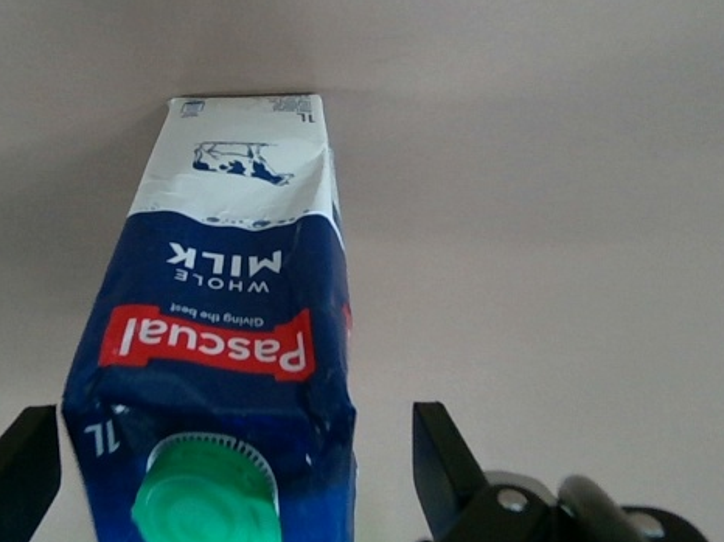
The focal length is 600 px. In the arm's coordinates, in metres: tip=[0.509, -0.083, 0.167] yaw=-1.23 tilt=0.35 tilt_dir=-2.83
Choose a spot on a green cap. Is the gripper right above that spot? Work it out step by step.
Green cap: pixel (207, 499)
Where the gripper would land: (235, 413)
Gap right in the image ≈ -0.005 m
Gap up in the image ≈ 0.011 m (as if seen from straight overhead; perspective puts the point's pixel below the landing spot)
Image right, in the arm's axes = (cos(yaw), sin(yaw)) = (cos(-1.23), sin(-1.23)) = (0.334, -0.942)
Image up, in the arm's axes = (-sin(yaw), cos(yaw)) = (0.942, 0.334)
Move = gap right × image right + gap up × image up = -0.005 × (0.334, -0.942) + 0.011 × (0.942, 0.334) = (0.009, 0.008) m
New position = tip + move = (0.509, -0.083) + (0.009, 0.008) = (0.518, -0.075) m
Length of the move = √(0.009² + 0.008²) = 0.012 m
Lined up (within 0.02 m)? 0.012 < 0.02, so yes
